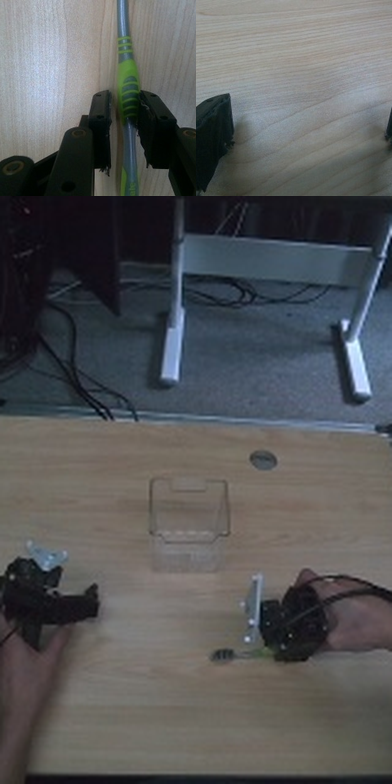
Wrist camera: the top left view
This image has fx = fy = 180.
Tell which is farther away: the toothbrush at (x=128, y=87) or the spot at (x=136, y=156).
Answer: spot at (x=136, y=156)
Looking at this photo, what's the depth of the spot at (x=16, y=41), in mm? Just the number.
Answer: 104
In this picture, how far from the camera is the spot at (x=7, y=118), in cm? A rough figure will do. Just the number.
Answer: 12
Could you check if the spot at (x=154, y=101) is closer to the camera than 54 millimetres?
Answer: no
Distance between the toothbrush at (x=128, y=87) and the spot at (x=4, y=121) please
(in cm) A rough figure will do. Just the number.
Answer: 9
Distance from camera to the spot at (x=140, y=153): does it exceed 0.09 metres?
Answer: yes
